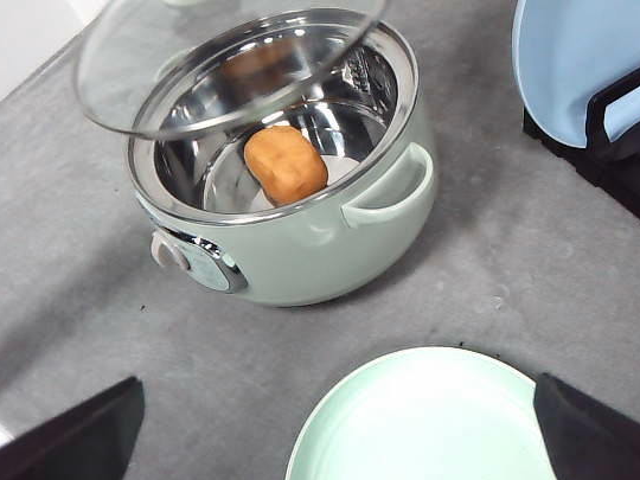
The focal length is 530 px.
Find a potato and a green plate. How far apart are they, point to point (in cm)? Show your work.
Potato: at (283, 159), depth ≈ 43.8 cm
Green plate: at (420, 454), depth ≈ 37.3 cm
Difference in the image plane ≈ 24.0 cm
Depth difference = 43.8 − 37.3 = 6.5 cm
Distance = √(difference in the image plane² + depth difference²) = √(24.0² + 6.5²) = 24.9 cm
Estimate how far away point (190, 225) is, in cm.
37.7
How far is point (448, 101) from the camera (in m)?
0.567
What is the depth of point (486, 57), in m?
0.589
